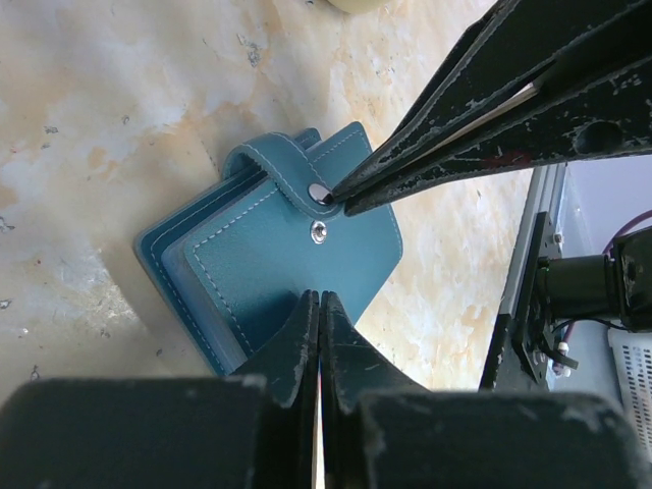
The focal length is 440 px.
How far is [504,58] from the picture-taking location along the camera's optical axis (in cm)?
10.0

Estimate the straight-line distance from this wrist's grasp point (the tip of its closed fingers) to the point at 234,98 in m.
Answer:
0.08

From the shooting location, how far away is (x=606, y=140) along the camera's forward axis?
9.5cm

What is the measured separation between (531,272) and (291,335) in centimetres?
38.3

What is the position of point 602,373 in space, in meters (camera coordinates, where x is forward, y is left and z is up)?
(0.687, -0.431, -0.201)

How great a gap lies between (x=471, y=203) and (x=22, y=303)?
0.31 m

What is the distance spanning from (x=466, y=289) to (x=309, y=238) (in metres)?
0.20

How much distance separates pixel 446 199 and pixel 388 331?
122 millimetres

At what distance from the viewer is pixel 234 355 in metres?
0.13

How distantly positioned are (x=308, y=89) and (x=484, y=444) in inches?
7.67

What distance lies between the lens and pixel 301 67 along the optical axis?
0.661 feet

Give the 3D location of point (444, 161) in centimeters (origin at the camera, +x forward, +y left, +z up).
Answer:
(11.9, -3.2, 2.2)

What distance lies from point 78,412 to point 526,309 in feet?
1.36

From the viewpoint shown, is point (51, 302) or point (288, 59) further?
point (288, 59)

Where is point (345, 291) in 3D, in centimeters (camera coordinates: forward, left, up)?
(17.0, -0.8, -1.8)

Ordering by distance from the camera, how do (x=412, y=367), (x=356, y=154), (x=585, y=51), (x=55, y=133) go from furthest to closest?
(x=412, y=367), (x=356, y=154), (x=55, y=133), (x=585, y=51)

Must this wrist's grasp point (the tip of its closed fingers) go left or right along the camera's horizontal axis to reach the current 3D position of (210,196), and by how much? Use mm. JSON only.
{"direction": "left", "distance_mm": 37}

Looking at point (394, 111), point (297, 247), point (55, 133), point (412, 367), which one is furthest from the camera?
point (394, 111)

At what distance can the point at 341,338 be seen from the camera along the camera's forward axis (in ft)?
0.33

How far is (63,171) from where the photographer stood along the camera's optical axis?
0.382ft

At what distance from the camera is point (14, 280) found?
0.344 feet

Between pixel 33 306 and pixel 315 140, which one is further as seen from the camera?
pixel 315 140

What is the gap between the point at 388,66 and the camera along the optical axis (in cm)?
26.9

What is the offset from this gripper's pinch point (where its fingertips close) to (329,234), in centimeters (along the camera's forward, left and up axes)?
(1.4, -0.4, 2.3)

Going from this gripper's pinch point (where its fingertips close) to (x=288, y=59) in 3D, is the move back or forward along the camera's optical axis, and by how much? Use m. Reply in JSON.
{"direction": "forward", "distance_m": 0.047}

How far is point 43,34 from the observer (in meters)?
0.12

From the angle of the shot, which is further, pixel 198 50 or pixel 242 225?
pixel 198 50
